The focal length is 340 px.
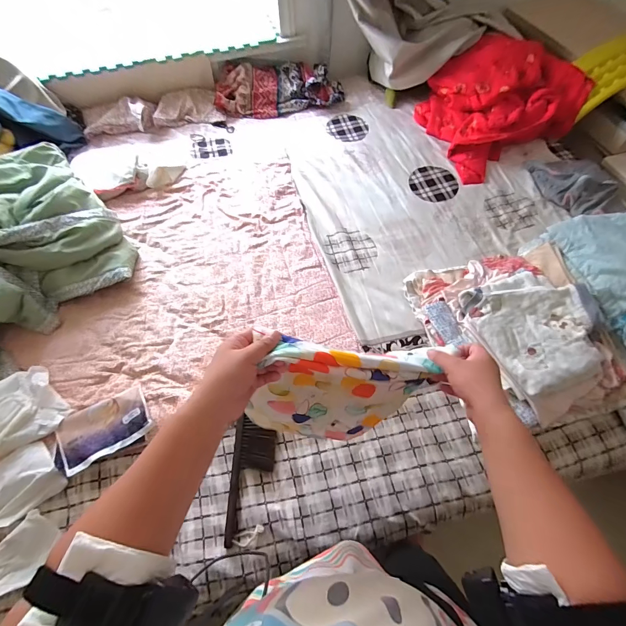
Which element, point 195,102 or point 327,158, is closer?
point 327,158

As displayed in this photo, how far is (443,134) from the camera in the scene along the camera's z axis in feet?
4.555

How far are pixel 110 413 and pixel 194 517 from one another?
31.7cm

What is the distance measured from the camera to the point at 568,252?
93.1 cm

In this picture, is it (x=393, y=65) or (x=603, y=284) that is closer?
(x=603, y=284)

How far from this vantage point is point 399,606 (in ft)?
0.980

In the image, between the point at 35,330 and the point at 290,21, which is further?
the point at 290,21

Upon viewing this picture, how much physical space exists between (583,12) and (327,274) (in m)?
2.033

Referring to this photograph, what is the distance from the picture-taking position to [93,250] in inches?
38.56

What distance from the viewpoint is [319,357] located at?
0.386 metres

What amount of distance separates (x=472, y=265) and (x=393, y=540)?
0.765 m

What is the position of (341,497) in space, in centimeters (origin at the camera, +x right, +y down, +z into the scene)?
(6.3, 41.1, 74.7)

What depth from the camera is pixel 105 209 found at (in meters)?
1.056

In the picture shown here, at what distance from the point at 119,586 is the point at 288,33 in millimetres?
1861

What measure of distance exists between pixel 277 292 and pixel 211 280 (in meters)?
0.213

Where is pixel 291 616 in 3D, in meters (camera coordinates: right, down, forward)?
(-0.017, 0.230, 0.255)

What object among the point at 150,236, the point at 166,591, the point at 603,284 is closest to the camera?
the point at 166,591

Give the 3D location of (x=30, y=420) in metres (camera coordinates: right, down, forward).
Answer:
(-0.651, 0.249, 0.773)

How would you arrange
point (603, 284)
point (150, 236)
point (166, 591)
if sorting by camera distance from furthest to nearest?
1. point (150, 236)
2. point (603, 284)
3. point (166, 591)

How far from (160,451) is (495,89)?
5.386 feet

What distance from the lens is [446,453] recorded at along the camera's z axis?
79.3 centimetres

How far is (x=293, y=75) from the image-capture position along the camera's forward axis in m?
1.503

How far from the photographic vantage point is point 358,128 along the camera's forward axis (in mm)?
1443
